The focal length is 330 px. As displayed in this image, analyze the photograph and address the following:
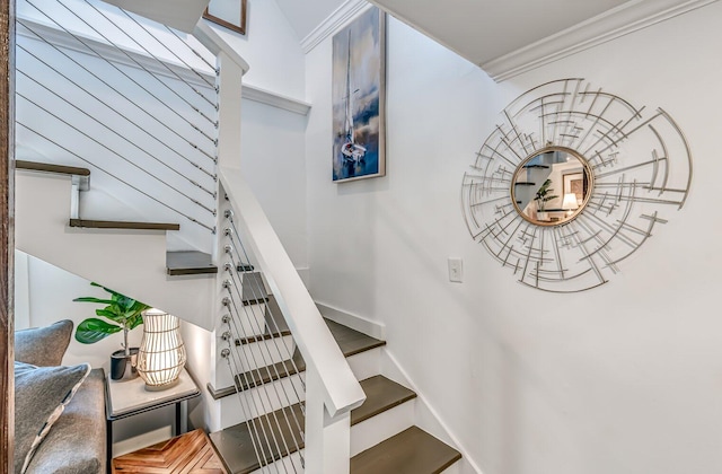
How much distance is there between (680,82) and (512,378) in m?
1.21

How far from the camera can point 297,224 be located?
8.46 ft

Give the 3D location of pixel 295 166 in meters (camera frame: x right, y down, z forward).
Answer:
(-0.52, -0.56, 2.57)

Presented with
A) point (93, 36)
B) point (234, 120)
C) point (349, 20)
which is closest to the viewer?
point (234, 120)

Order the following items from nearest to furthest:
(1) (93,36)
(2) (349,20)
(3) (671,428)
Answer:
(3) (671,428), (1) (93,36), (2) (349,20)

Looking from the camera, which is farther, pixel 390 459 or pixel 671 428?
pixel 390 459

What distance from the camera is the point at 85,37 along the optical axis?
5.71 ft

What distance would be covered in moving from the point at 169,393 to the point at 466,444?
147 cm

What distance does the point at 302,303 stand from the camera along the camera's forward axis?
0.98 meters

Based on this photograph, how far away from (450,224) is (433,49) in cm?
92

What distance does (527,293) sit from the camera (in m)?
1.36

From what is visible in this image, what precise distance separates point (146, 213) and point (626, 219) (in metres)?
2.37

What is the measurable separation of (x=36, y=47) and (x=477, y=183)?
232 cm

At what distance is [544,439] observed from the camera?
4.33 ft

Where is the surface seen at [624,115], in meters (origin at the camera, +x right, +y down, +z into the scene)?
(0.90, -0.41, 1.11)

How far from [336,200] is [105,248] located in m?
1.39

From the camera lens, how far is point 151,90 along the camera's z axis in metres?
1.97

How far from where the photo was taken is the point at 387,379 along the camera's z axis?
1.91 metres

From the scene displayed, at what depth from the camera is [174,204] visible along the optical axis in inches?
81.0

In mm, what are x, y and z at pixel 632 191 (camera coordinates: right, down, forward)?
(913, -154, 1095)

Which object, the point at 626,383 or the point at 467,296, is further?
the point at 467,296

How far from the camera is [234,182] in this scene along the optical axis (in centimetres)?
132
